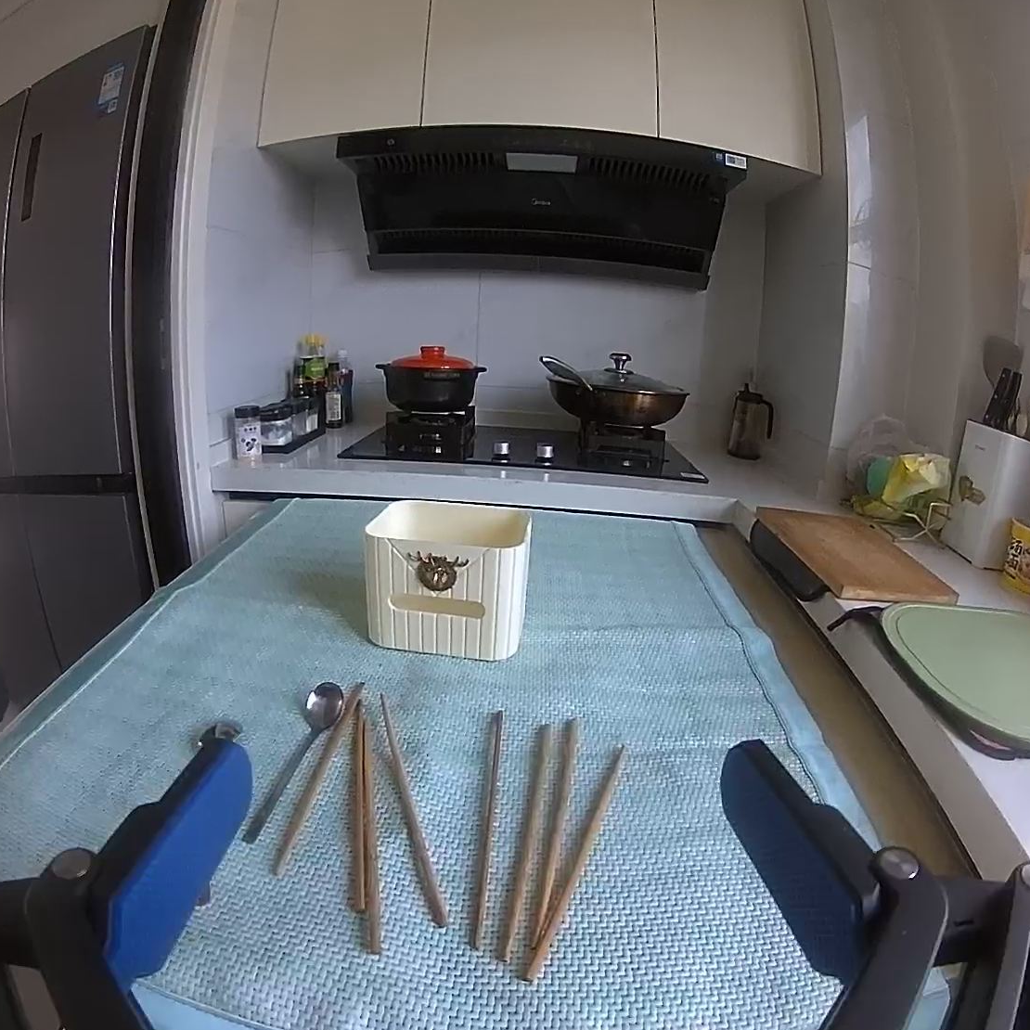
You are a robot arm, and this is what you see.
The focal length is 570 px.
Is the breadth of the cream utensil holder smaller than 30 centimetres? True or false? true
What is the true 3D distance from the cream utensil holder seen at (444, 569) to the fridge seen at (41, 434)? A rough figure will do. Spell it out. one hundred fifteen centimetres
